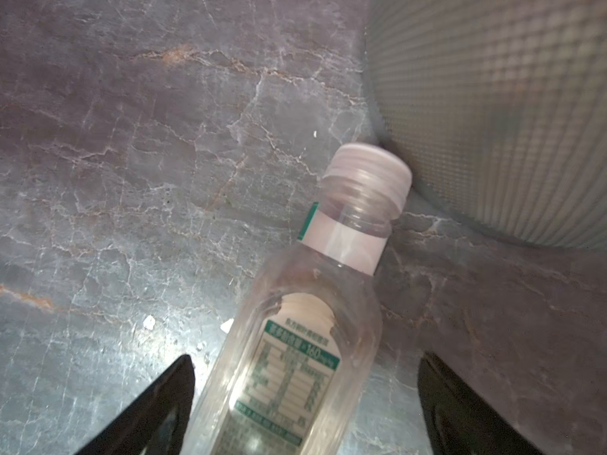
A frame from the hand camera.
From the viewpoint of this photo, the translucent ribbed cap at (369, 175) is 0.12 m away.
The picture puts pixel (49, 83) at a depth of 0.18 m.
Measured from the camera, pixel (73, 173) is 0.17 m away.
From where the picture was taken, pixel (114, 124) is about 0.17 m away.
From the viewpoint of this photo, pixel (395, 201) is 0.12 m away.
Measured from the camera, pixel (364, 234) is 0.11 m away.
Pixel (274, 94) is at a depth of 0.17 m.
